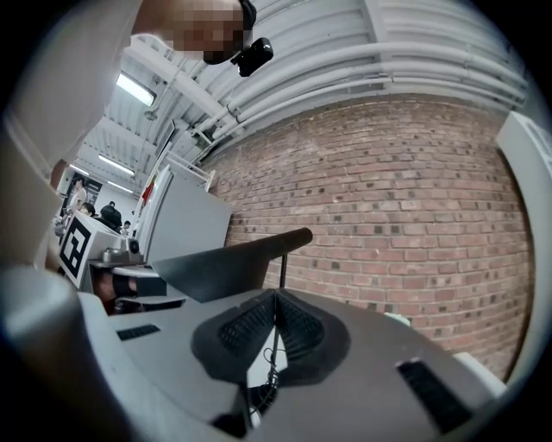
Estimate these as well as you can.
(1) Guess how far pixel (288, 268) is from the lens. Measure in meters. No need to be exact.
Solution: 0.69 meters.
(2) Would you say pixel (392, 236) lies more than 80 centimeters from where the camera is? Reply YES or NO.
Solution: NO.
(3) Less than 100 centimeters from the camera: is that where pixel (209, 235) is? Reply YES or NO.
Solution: YES.
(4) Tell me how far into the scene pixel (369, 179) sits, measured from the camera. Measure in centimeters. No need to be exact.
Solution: 60 centimeters.
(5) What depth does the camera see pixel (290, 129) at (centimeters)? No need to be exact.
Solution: 107 centimeters.
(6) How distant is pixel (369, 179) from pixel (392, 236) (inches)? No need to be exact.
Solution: 13 inches.
